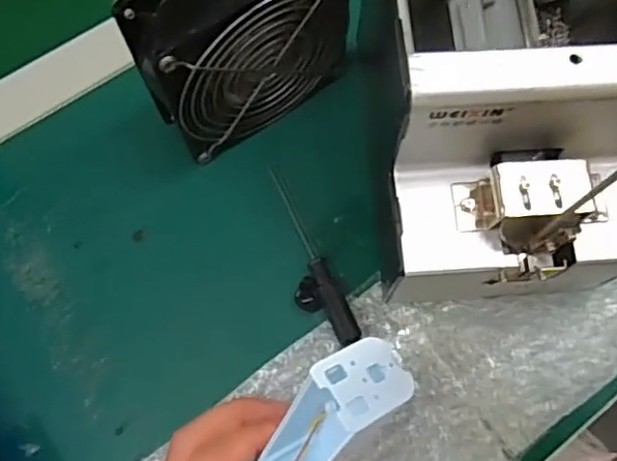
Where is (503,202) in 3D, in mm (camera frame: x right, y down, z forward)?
(88, -13, 276)

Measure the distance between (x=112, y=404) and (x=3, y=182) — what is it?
0.504ft

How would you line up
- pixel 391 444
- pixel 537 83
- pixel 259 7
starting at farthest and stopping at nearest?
pixel 391 444 > pixel 259 7 > pixel 537 83

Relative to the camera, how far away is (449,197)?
0.299 m

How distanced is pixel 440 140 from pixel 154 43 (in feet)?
0.497

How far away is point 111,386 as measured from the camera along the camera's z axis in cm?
35.2

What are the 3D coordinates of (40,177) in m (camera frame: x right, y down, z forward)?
(-0.167, -0.034, 0.391)

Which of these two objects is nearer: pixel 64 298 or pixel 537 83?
pixel 537 83

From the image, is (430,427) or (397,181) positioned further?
(430,427)

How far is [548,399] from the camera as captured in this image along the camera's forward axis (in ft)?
1.122

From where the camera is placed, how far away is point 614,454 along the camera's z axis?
0.994m

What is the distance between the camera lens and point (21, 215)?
14.98 inches

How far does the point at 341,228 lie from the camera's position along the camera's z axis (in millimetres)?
373

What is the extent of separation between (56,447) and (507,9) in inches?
12.74

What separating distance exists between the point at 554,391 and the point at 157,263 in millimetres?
240

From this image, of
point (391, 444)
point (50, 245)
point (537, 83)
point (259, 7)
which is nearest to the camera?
point (537, 83)

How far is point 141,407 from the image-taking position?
0.349m

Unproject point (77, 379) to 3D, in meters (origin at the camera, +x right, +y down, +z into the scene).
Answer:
(-0.128, 0.082, 0.350)

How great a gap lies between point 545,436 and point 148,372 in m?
0.223

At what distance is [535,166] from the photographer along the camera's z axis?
27.7cm

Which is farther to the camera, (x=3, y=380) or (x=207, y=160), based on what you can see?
(x=207, y=160)

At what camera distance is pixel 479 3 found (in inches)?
11.38

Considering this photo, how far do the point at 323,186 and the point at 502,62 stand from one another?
15.9cm
